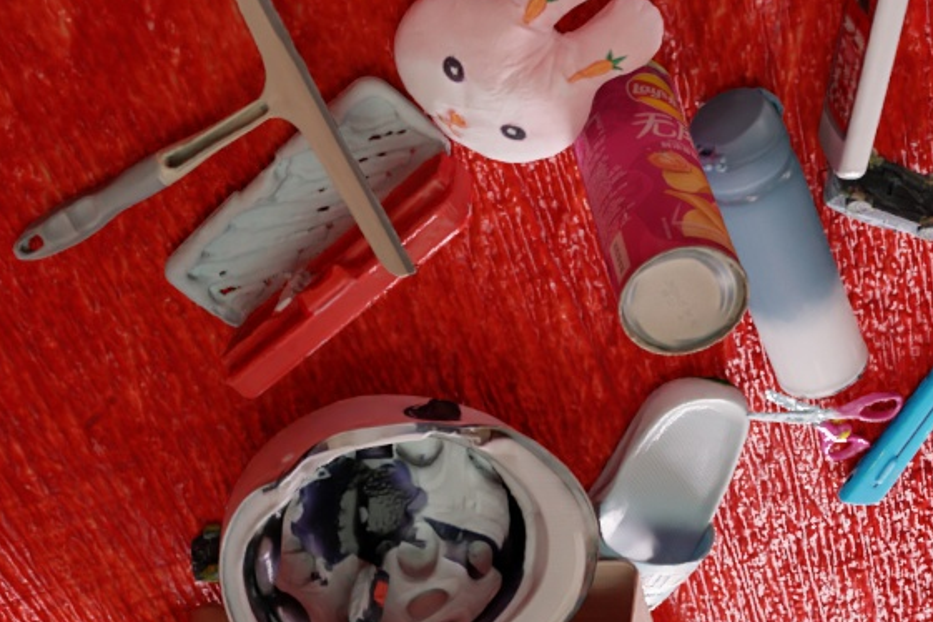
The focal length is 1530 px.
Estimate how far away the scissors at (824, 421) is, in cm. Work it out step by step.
Opposite edges: (747, 416), (892, 419)
Actual size across the line of sight ≈ 10.4 cm
Size in pixels = √((892 − 747)² + (419 − 416)²) = 145 px
Depth = focal length × actual size / size in pixels = 1530 × 10.4 / 145 = 109.7 cm
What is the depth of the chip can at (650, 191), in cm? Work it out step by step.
Opposite edges: (603, 85), (704, 350)
Actual size across the line of sight ≈ 16.1 cm
Size in pixels = √((704 − 603)² + (350 − 85)²) = 284 px
Depth = focal length × actual size / size in pixels = 1530 × 16.1 / 284 = 86.7 cm
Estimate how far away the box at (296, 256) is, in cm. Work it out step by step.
Opposite edges: (219, 320), (438, 129)
Actual size across the line of sight ≈ 18.1 cm
Size in pixels = √((438 − 219)² + (320 − 129)²) = 291 px
Depth = focal length × actual size / size in pixels = 1530 × 18.1 / 291 = 95.2 cm
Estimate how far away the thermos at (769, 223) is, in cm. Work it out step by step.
Opposite edges: (722, 91), (832, 396)
Actual size across the line of sight ≈ 20.9 cm
Size in pixels = √((832 − 722)² + (396 − 91)²) = 324 px
Depth = focal length × actual size / size in pixels = 1530 × 20.9 / 324 = 98.7 cm
